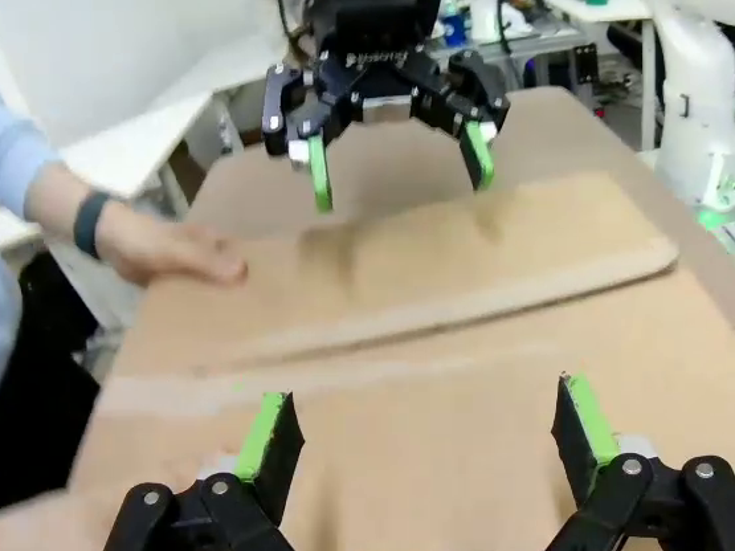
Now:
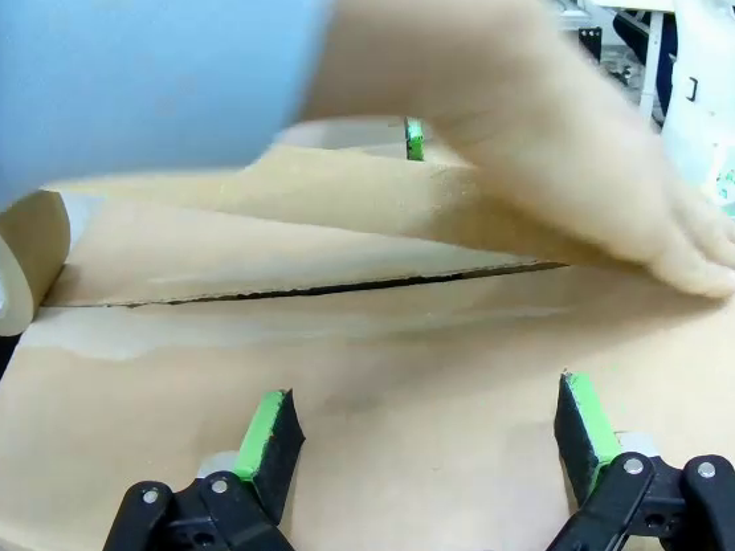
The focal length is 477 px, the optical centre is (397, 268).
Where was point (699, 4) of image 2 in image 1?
[680, 22]
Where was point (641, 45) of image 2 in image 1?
[637, 53]
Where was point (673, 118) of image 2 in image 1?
[668, 135]
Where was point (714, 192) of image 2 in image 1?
[715, 200]
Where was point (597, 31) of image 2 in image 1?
[592, 47]
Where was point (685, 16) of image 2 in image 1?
[668, 35]
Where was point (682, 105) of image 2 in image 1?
[676, 121]
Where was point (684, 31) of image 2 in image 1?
[668, 49]
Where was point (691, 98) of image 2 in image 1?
[684, 114]
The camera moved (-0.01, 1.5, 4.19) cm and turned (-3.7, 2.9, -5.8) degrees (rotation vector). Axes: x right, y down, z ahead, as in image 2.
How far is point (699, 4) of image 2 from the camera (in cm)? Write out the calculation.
In image 1: (680, 22)
Lens distortion: too large to triangulate
Estimated depth ≈ 46.3 cm
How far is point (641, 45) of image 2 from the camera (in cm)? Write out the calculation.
In image 1: (637, 53)
Lens distortion: too large to triangulate
Estimated depth ≈ 168.8 cm
